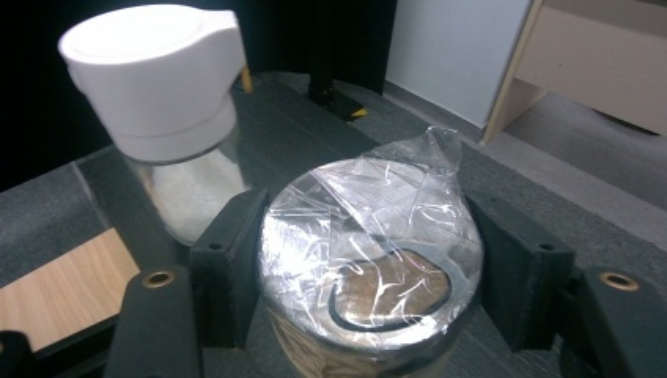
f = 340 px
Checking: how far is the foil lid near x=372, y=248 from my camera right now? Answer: About 85mm
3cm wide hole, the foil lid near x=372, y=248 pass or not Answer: No
